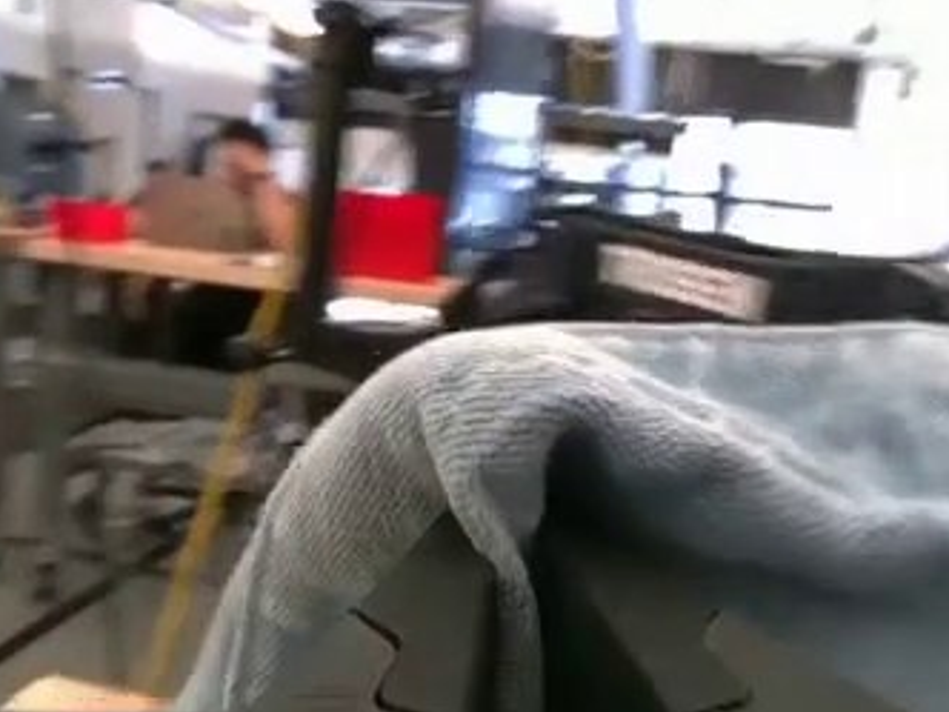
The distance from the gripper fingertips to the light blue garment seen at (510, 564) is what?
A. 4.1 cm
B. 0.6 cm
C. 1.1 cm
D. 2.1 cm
D

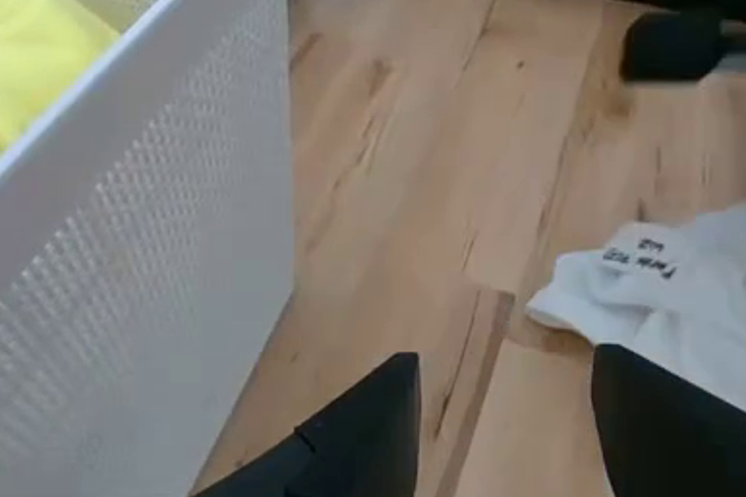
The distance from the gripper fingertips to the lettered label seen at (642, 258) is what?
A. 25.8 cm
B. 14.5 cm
A

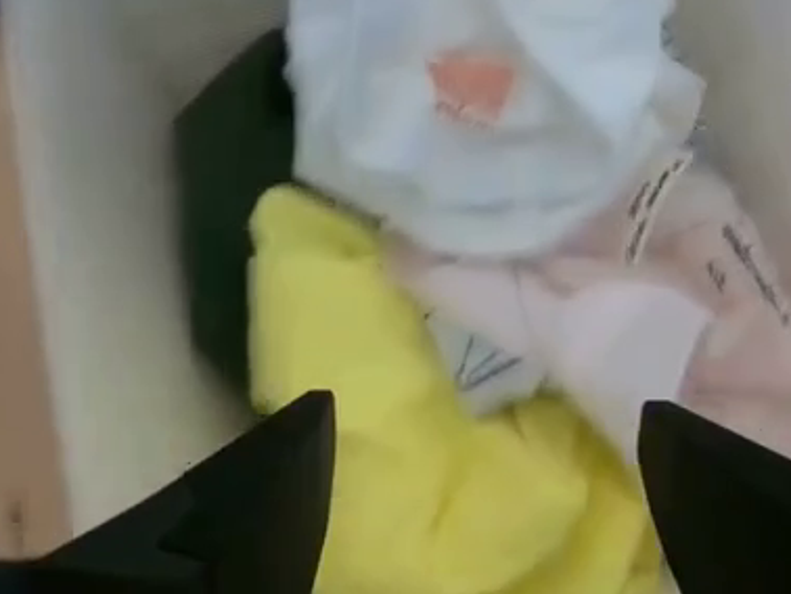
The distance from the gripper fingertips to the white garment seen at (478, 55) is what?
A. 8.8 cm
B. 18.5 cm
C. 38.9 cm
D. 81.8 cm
B

